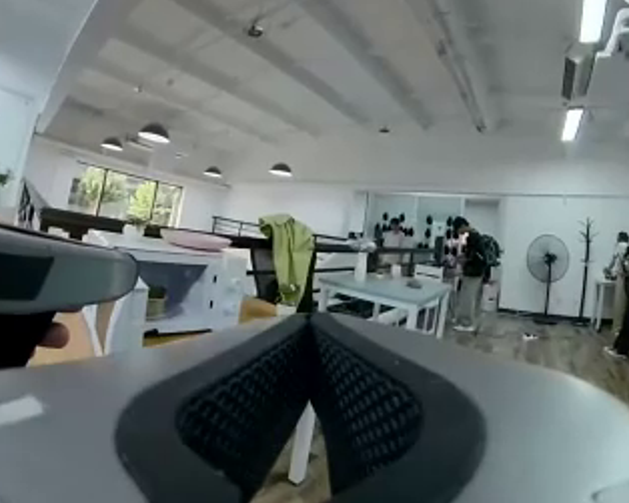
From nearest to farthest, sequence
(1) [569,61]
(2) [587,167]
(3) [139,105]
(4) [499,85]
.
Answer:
1. (1) [569,61]
2. (4) [499,85]
3. (2) [587,167]
4. (3) [139,105]

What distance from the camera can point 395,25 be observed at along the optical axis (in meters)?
2.654

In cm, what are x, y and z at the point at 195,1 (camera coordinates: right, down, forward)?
(-140.9, -276.6, 254.3)

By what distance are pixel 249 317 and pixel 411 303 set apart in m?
1.182

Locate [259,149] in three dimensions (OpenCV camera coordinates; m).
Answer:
(-1.322, -2.372, 6.801)

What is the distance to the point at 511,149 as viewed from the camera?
180.69 inches

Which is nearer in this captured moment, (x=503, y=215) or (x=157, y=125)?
(x=157, y=125)

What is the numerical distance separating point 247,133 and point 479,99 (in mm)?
4947

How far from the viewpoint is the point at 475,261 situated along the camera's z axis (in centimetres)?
402.3

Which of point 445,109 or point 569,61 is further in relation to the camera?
point 445,109

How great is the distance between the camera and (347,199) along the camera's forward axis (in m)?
6.291

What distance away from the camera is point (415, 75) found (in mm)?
3663

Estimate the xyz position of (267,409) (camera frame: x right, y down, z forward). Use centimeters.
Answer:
(-1.4, 4.9, 9.2)

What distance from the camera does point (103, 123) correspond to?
5440 mm

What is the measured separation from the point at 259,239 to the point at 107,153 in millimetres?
5892

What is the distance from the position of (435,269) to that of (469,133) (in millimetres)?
3037

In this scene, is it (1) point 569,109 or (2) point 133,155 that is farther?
(2) point 133,155

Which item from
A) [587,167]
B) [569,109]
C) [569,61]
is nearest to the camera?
[569,61]

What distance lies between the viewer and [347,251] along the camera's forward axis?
2.658 m

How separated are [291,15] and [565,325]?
591.6 cm

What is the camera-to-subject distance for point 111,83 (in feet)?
14.408

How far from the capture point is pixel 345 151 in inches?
246.61

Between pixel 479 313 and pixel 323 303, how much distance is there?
3340mm
